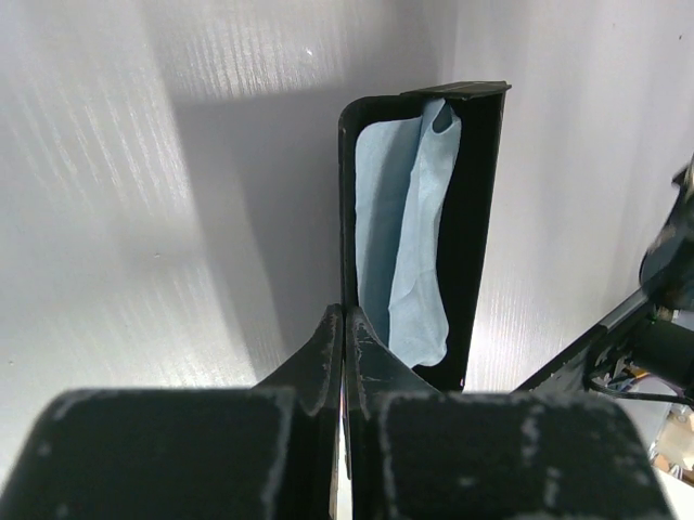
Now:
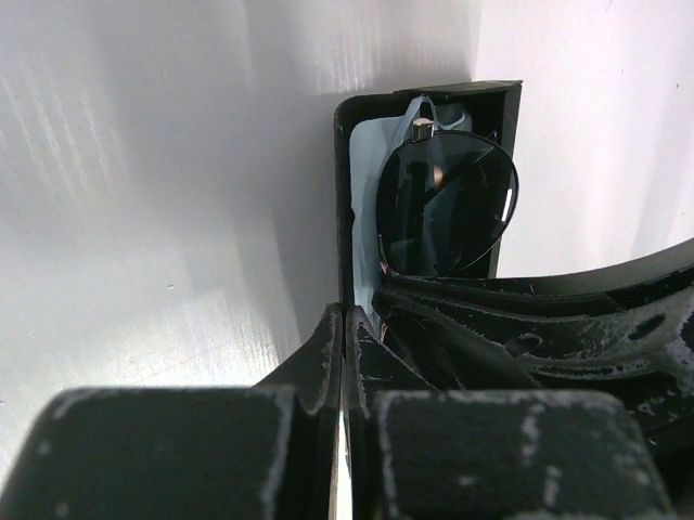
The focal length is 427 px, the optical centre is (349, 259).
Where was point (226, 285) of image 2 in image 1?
[210, 255]
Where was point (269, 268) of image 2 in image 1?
[252, 238]
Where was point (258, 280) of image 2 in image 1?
[242, 250]
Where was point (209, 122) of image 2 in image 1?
[182, 101]
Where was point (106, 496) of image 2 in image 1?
on the gripper
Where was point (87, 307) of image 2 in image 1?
[81, 275]
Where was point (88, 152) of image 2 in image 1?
[70, 132]
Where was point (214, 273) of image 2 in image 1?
[198, 243]
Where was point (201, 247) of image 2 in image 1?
[183, 219]
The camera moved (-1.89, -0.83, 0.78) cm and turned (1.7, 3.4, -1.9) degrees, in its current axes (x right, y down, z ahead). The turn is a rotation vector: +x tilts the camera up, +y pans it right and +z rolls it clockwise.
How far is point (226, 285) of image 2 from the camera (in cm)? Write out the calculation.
In image 1: (210, 255)
Lens distortion: small
Without the rotation = (210, 255) rotated by (-1.7, -3.4, 1.9) degrees = (181, 263)
Shift in x = 181 − 226 = -45 px
Pixels from centre = 181 − 349 = -168 px
Depth = (focal length × move right − pixels from centre × move ahead) ÷ shift = (427 × (-1.89) − (-168) × 0.78) ÷ (-45) = (-807.03 − (-131.04)) ÷ (-45) = -675.99 ÷ (-45) = 15.0 cm
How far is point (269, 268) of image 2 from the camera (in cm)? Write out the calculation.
In image 1: (252, 238)
Lens distortion: small
Without the rotation = (252, 238) rotated by (-1.7, -3.4, 1.9) degrees = (226, 247)
Shift in x = 226 − 269 = -43 px
Pixels from centre = 226 − 349 = -123 px
Depth = (focal length × move right − pixels from centre × move ahead) ÷ shift = (427 × (-1.89) − (-123) × 0.78) ÷ (-43) = (-807.03 − (-95.94)) ÷ (-43) = -711.09 ÷ (-43) = 16.5 cm
